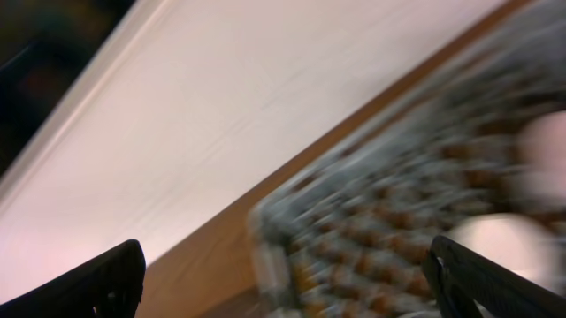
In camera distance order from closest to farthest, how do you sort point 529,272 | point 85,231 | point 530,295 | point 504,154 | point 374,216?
point 530,295 < point 529,272 < point 504,154 < point 374,216 < point 85,231

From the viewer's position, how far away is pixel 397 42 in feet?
1.58

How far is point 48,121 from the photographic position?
45.9 centimetres

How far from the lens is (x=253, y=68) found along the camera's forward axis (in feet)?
1.49

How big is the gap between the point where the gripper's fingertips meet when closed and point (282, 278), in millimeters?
374

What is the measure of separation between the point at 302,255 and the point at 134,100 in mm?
365

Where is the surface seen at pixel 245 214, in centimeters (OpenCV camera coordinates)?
(-7.7, 12.5, 63.5)

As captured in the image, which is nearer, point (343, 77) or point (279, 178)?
point (343, 77)

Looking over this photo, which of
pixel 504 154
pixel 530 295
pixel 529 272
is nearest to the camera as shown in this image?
pixel 530 295

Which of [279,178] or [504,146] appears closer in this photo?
[504,146]

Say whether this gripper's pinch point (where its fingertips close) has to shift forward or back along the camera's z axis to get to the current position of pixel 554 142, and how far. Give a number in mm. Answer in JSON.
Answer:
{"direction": "forward", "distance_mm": 200}

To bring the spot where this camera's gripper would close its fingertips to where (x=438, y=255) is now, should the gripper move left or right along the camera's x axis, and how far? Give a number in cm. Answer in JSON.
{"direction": "right", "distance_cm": 5.0}

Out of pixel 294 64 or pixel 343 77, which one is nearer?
pixel 294 64

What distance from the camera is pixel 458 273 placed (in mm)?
78

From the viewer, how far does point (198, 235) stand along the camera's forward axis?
0.71 m

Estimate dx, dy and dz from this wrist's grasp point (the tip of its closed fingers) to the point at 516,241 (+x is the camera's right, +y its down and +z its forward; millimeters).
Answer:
(201, 37, 147)

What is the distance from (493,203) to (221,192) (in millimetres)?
485

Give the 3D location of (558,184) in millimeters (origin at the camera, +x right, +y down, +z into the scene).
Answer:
(282, 27, 289)

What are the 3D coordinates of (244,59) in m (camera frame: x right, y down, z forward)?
(-0.055, -0.151, 0.441)

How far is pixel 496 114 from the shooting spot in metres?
0.38

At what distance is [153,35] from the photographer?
0.39 metres

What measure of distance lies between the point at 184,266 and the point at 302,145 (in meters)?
0.41

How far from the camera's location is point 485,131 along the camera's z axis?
383 mm

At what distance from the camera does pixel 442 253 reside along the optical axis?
87 millimetres

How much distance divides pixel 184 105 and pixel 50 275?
606mm

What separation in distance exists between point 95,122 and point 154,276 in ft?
1.55

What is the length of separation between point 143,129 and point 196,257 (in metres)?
0.34
